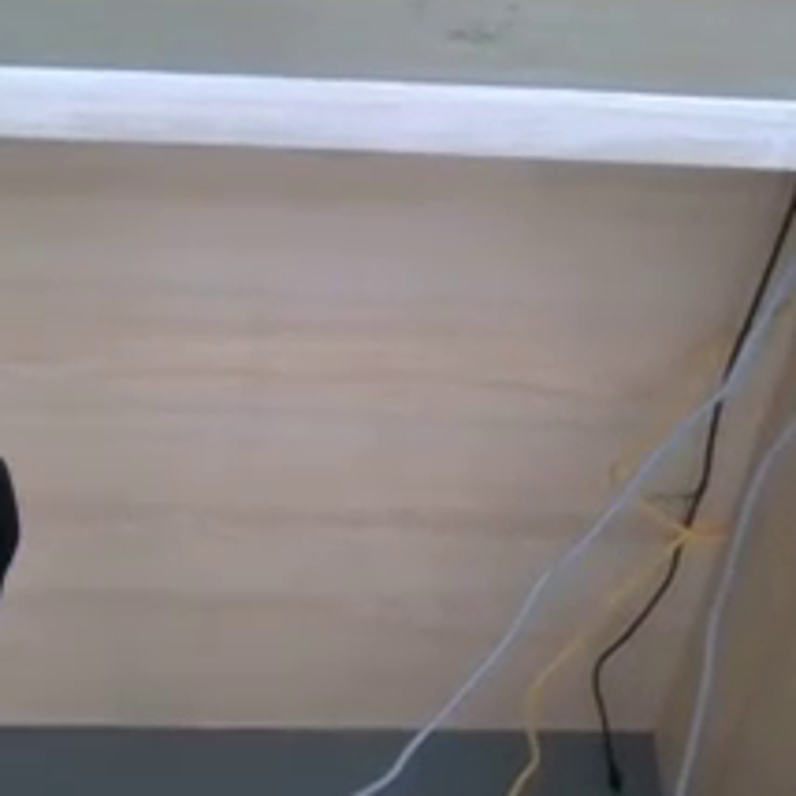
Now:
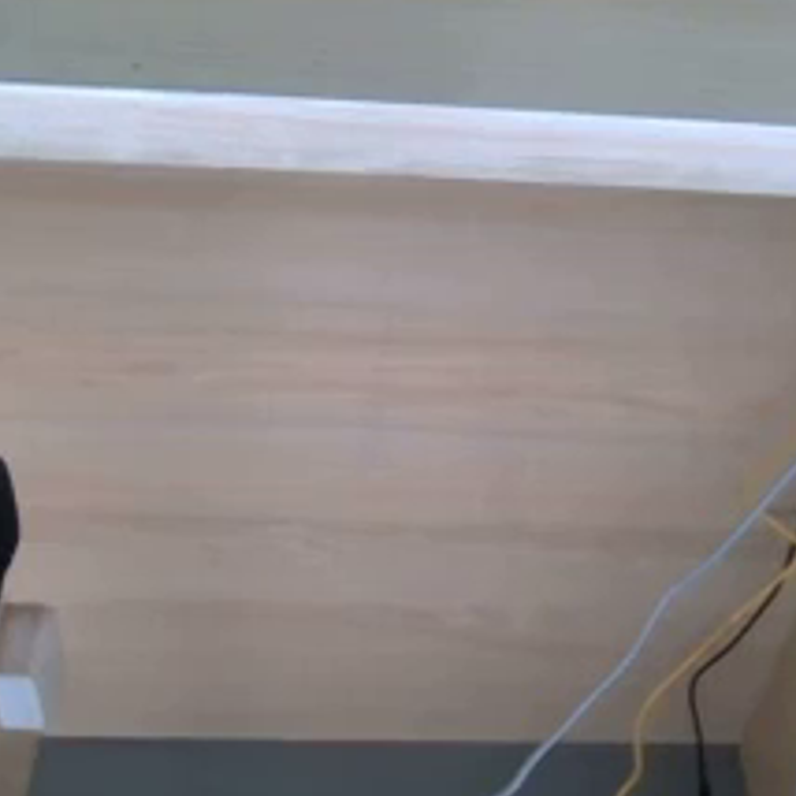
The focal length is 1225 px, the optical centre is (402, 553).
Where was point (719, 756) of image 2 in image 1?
[630, 744]
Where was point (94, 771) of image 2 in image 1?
[4, 757]
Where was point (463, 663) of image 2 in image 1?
[366, 649]
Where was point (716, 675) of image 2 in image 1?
[619, 660]
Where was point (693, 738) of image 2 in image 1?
[598, 725]
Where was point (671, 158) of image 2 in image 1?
[215, 110]
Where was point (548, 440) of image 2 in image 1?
[427, 424]
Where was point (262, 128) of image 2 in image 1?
out of view
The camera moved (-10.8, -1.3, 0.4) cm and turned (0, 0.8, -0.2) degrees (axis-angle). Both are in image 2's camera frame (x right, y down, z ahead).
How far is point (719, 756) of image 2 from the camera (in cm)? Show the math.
In image 1: (630, 744)
Lens distortion: small
With the camera's turn undone = (630, 744) rotated by (0, -0.8, 0.2) degrees = (612, 744)
Parallax in x = 612 - 719 = -107 px
Pixels from centre = 612 - 402 = 210 px
Depth = (focal length · move right - pixels from centre · move ahead) / parallax = (1225 · (-10.8) - 210 · 0.4) / (-107) = (-13230 - 84) / (-107) = -13314 / (-107) = 124.4 cm
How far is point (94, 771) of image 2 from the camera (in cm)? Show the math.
In image 1: (4, 757)
Lens distortion: small
With the camera's turn undone = (4, 757) rotated by (0, -0.8, 0.2) degrees = (-16, 757)
Parallax in x = -16 - 94 = -110 px
Pixels from centre = -16 - 402 = -418 px
Depth = (focal length · move right - pixels from centre · move ahead) / parallax = (1225 · (-10.8) - (-418) · 0.4) / (-110) = (-13230 - (-167.2)) / (-110) = -13062.8 / (-110) = 118.8 cm
